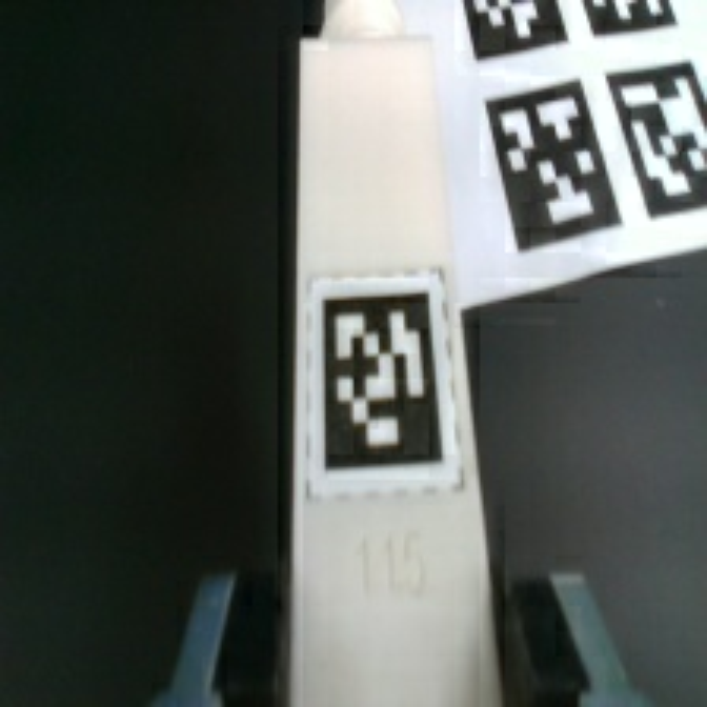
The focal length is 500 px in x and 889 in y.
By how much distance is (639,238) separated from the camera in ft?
0.716

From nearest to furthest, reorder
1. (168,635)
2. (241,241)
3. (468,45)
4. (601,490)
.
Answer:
(168,635) → (601,490) → (241,241) → (468,45)

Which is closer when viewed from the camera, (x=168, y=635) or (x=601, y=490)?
(x=168, y=635)

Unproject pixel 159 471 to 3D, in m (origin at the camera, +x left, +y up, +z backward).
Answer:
(0.072, -0.025, -0.182)

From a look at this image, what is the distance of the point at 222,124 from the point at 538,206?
14.2cm

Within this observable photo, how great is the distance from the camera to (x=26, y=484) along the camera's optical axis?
0.584 ft

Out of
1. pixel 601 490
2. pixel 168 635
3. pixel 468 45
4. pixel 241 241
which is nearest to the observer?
pixel 168 635

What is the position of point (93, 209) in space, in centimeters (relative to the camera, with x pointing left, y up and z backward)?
(11.1, 3.3, -21.0)

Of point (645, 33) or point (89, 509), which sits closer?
point (89, 509)

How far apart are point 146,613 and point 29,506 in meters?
0.049

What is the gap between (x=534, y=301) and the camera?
8.16 inches

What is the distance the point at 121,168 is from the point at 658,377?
0.228m

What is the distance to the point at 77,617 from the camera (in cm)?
16.7

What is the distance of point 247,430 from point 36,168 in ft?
0.384

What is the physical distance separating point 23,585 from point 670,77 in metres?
0.302

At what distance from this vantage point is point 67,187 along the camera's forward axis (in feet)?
0.697

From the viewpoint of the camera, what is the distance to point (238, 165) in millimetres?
219

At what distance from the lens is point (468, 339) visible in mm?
201

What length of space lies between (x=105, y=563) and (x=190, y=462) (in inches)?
1.30

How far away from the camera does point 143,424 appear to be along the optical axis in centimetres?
18.6

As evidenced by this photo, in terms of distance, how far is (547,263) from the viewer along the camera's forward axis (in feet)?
0.698

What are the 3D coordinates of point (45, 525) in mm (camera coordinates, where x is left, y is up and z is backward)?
(109, -35, -175)

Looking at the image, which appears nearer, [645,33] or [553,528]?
[553,528]
